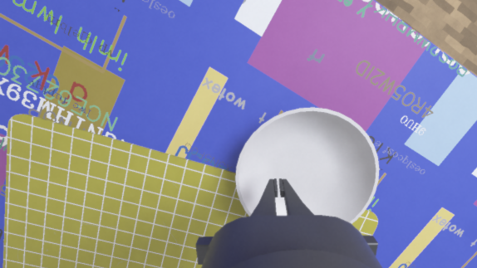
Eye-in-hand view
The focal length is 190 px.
Which way and how far, horizontally and vertically, to line the fingers up with the spot at pixel (x=108, y=191)? Tell me briefly.
=> Roughly 18.2 cm to the left and 3.3 cm down.
Shift needed to aim at the spot at pixel (x=158, y=68), excluding any forward motion? Tell me briefly.
=> 11.4 cm to the left and 9.5 cm up, roughly.
how far forward must the claw go to be level with the spot at pixel (x=158, y=68)
Tell me briefly.
=> 4.7 cm or so.
How far forward must the end effector still travel before its fingertips draw even with the bowl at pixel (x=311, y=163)? Tell me briefly.
=> 3.9 cm or so.
Advance the TCP 2 cm along its approach direction: would it remain short of the spot at pixel (x=6, y=63)? Yes or no?
=> Yes
In camera terms, does the TCP go up or down to point at the spot at pixel (x=6, y=63)? Answer in a sentence.
=> The gripper should go up.
